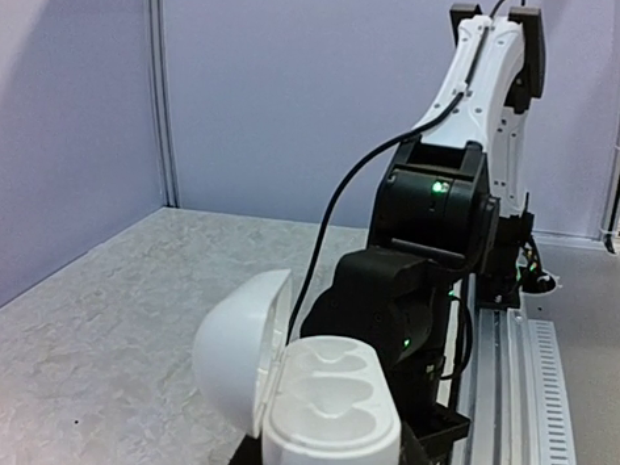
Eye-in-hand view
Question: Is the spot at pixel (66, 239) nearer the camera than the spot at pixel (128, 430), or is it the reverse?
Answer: the spot at pixel (128, 430)

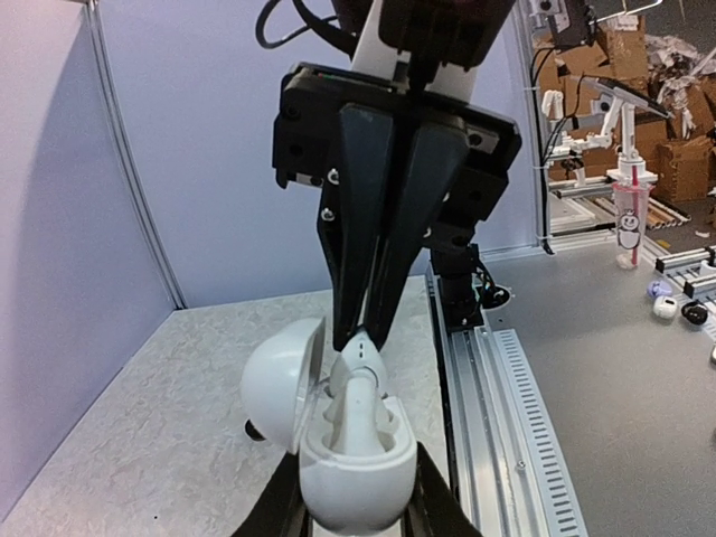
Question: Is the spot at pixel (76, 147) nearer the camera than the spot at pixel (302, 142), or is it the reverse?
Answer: the spot at pixel (302, 142)

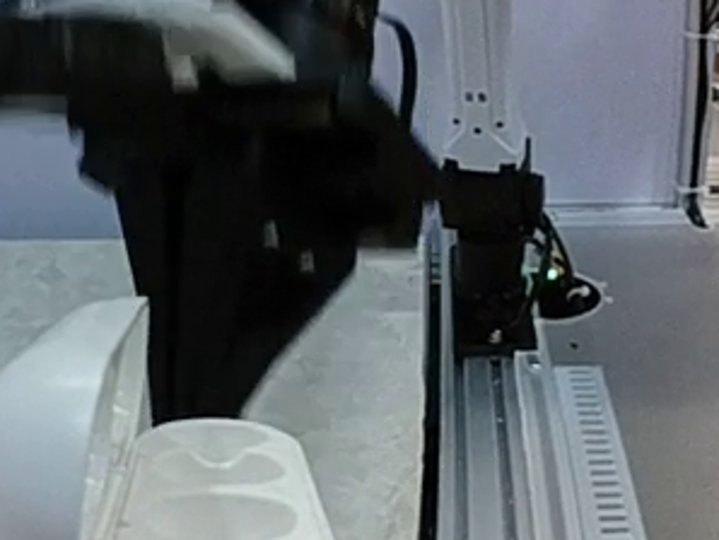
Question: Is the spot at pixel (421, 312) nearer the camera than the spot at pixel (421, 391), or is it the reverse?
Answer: the spot at pixel (421, 391)

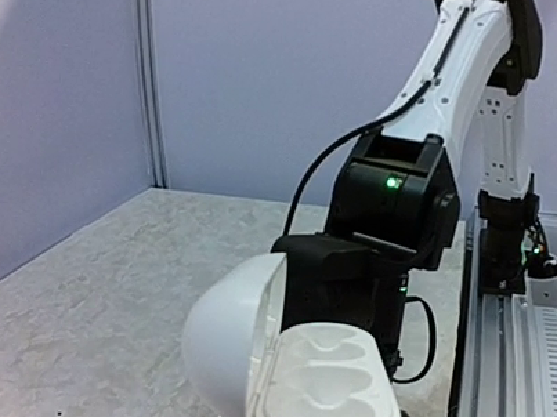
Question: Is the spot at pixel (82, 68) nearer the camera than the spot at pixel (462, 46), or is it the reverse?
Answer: the spot at pixel (462, 46)

